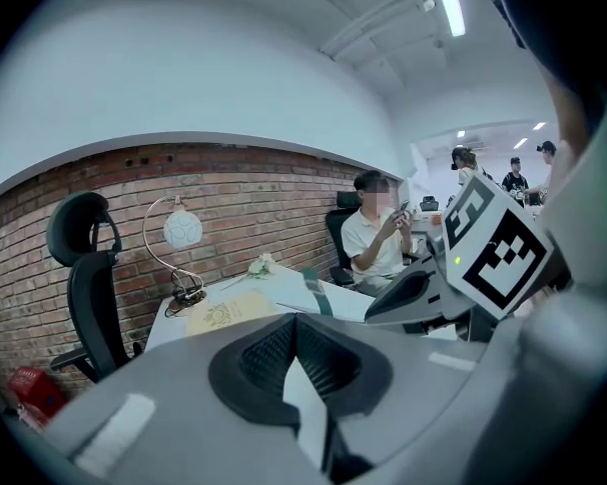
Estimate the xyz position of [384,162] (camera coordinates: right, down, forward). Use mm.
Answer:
(1064, -1042, 1714)

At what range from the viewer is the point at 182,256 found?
22.42 inches

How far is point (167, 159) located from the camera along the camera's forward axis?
48.8 centimetres

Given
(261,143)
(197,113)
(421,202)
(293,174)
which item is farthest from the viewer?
(421,202)

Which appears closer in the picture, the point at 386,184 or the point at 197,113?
the point at 197,113

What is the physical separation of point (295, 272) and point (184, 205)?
0.611m

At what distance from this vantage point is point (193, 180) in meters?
0.581

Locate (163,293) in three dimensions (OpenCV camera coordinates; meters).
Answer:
(-0.628, 0.236, 0.509)

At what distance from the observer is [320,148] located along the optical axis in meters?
0.921

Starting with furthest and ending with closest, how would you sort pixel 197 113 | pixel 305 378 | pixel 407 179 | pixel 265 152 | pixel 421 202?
pixel 421 202 > pixel 407 179 > pixel 265 152 > pixel 197 113 > pixel 305 378

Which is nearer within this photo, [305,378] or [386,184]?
[305,378]

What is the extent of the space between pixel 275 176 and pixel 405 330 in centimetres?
93.6

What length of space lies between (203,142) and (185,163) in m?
0.132

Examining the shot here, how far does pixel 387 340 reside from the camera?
0.066 metres

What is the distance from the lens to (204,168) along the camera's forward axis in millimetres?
608

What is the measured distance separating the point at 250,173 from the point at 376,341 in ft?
2.915

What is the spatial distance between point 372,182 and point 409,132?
252.1cm

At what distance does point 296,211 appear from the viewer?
98.6 centimetres

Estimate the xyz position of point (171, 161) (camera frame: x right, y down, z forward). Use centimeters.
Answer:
(-60.4, -37.6, 50.2)

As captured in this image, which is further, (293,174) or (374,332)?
(293,174)

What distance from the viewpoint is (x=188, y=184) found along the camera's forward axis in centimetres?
56.8

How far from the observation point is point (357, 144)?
4.126ft

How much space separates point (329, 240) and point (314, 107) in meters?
1.039
